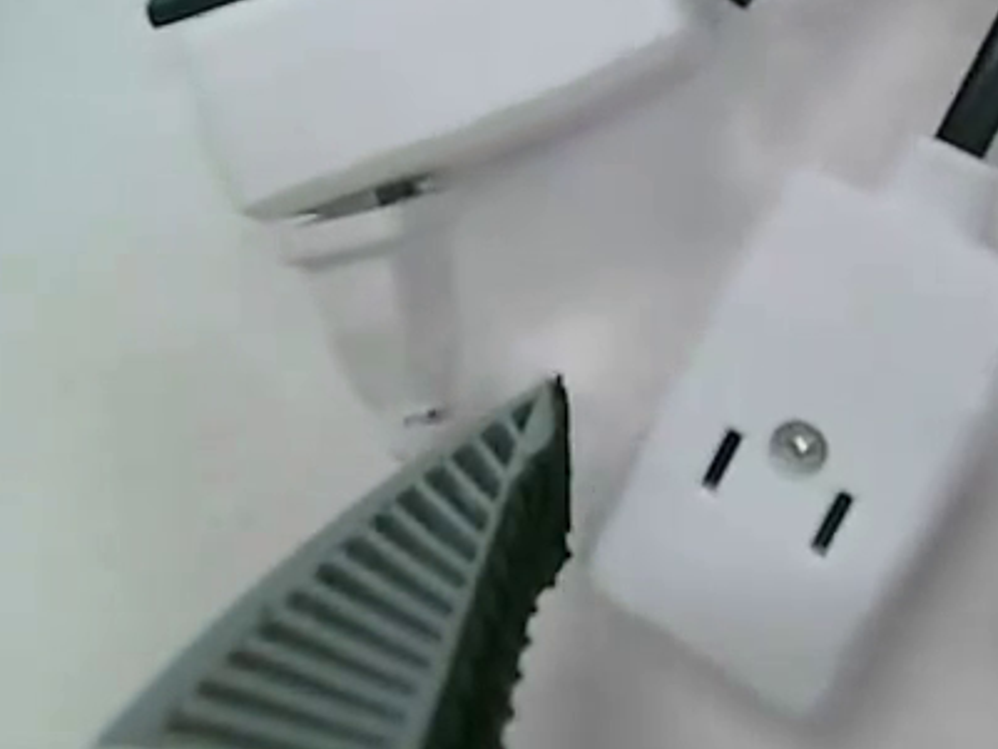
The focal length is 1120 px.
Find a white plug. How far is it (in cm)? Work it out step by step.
Location: (810, 451)
Edges: (697, 651), (971, 157)
Apparent span = √((971 − 697)² + (651 − 157)²) = 565 px
True span ≈ 5.5 cm
Depth = focal length × true span / apparent span = 1120 × 5.5 / 565 = 10.9 cm
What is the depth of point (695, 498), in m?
0.110
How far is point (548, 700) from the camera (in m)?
0.138
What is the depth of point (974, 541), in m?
0.123
